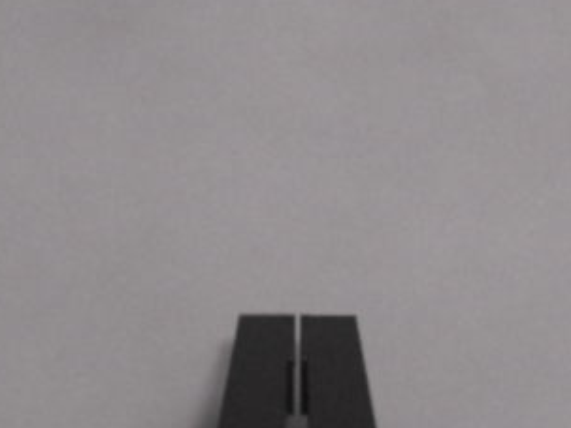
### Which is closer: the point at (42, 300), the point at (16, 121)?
the point at (42, 300)

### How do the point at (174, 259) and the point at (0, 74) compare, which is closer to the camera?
the point at (174, 259)

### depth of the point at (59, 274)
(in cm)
16.3 centimetres

